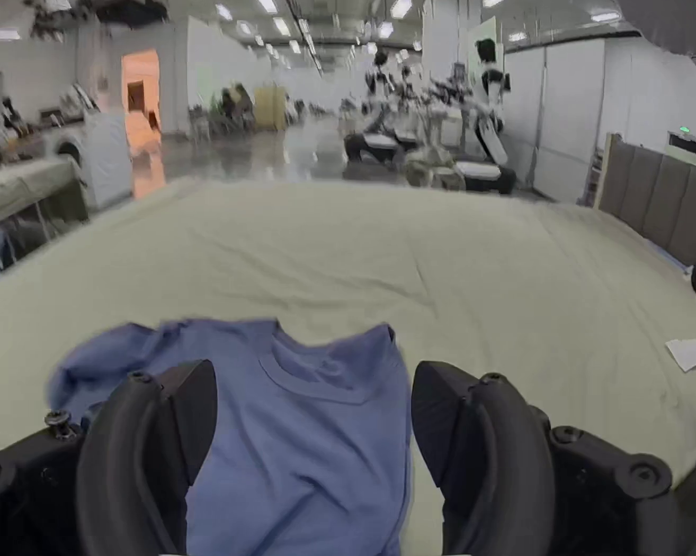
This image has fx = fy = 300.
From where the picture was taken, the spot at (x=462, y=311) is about 447 millimetres away.
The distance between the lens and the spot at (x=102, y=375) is 257 millimetres.
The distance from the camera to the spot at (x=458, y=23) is 4287 millimetres.
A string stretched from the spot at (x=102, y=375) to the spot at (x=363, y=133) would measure 4058 millimetres.
